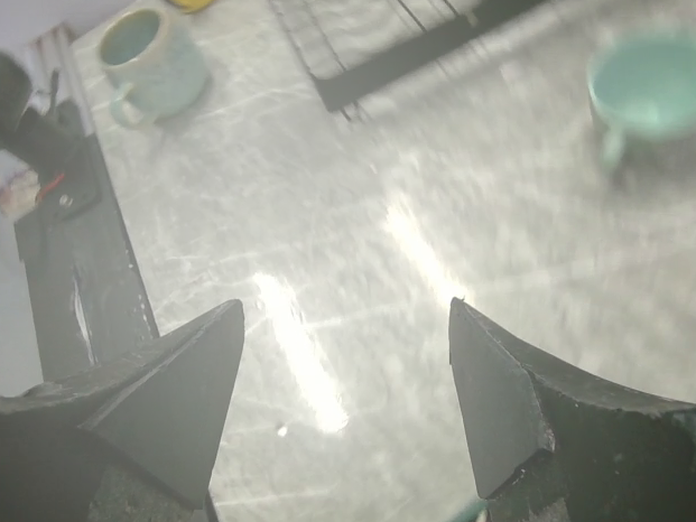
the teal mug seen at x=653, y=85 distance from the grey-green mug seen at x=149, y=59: 47.3 cm
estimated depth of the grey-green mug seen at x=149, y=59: 46.0 cm
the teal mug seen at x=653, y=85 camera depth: 34.1 cm
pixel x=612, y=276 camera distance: 32.0 cm
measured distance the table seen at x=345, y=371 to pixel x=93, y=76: 56.7 cm
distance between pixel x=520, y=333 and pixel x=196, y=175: 36.6 cm
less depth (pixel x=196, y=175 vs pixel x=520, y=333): pixel x=520, y=333
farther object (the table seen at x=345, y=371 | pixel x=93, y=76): pixel x=93, y=76
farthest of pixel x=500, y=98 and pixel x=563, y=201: pixel x=500, y=98
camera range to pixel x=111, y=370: 8.9 cm
